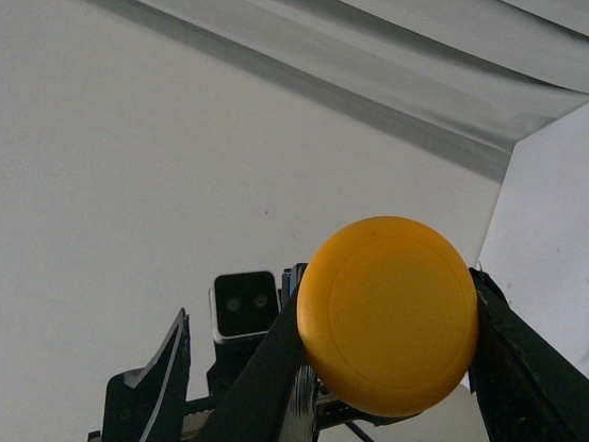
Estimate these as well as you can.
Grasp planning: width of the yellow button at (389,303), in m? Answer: 0.03 m
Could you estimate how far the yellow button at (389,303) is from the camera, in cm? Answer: 8 cm
